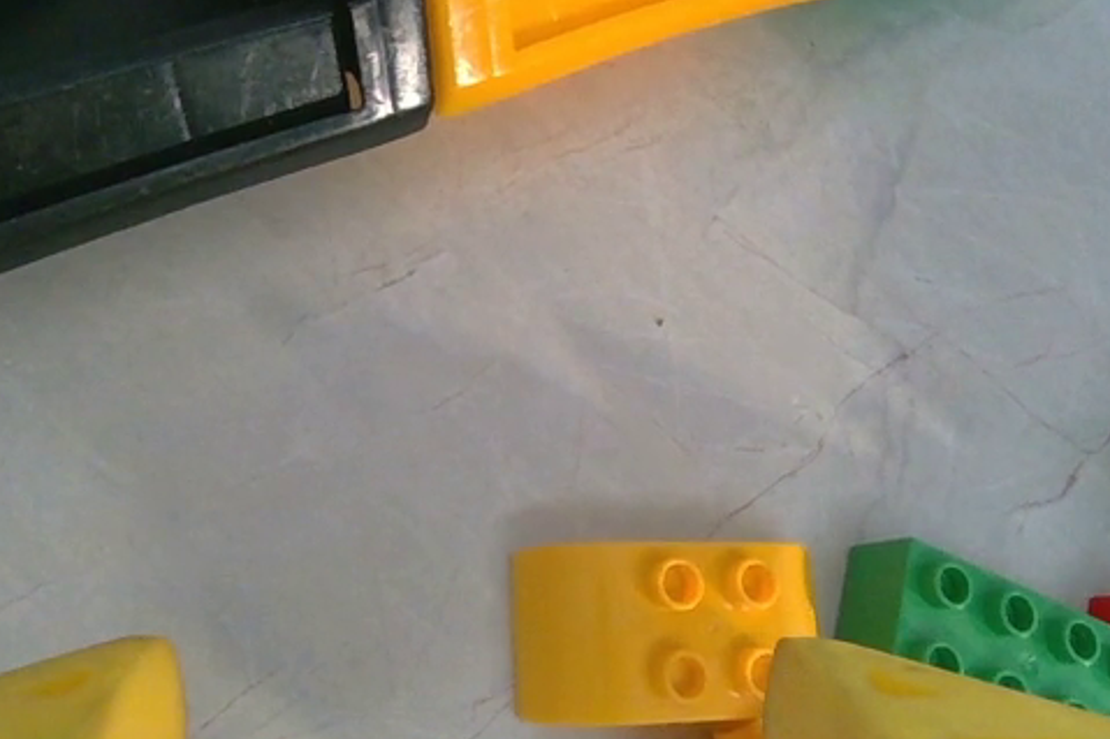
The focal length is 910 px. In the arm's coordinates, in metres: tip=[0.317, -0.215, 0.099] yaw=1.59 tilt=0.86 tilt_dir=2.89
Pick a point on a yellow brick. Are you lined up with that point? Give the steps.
Yellow brick: pixel (666, 628)
Where the gripper would land if lowered straight down: (344, 693)
Gap right in the picture ≈ 0.054 m
Gap up in the picture ≈ 0.010 m
Picture right, in the arm's axes = (cos(yaw), sin(yaw)) = (cos(1.59), sin(1.59)) = (-0.019, 1.000)
Picture up, in the arm's axes = (-sin(yaw), cos(yaw)) = (-1.000, -0.019)
Move = gap right × picture right + gap up × picture up = 0.054 × (-0.019, 1.000) + 0.010 × (-1.000, -0.019) = (-0.011, 0.054) m
Target = tip + move = (0.317, -0.215) + (-0.011, 0.054) = (0.306, -0.161) m
Length of the move = √((-0.011)² + 0.054²) = 0.055 m
Lined up (within 0.02 m)? 0.055 ≥ 0.02, so no
